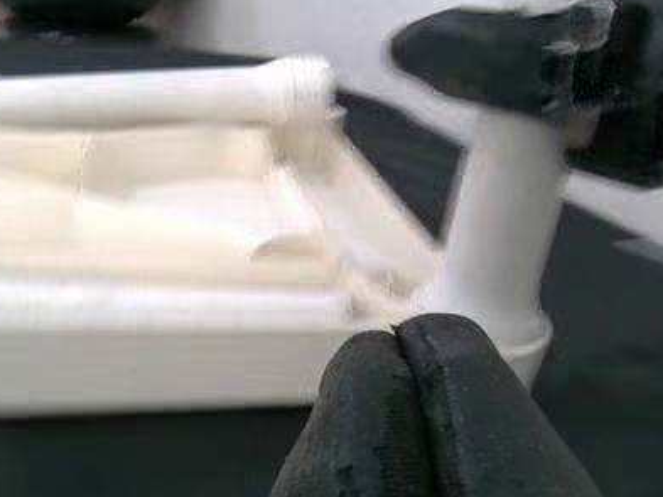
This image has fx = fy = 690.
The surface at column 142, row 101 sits 41.1 centimetres from the camera.
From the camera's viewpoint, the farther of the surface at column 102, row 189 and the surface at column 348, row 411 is the surface at column 102, row 189.
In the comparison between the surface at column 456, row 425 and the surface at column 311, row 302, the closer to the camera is the surface at column 456, row 425.
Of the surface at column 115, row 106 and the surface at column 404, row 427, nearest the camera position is the surface at column 404, row 427.
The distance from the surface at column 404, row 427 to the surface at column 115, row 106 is 37.6 centimetres.
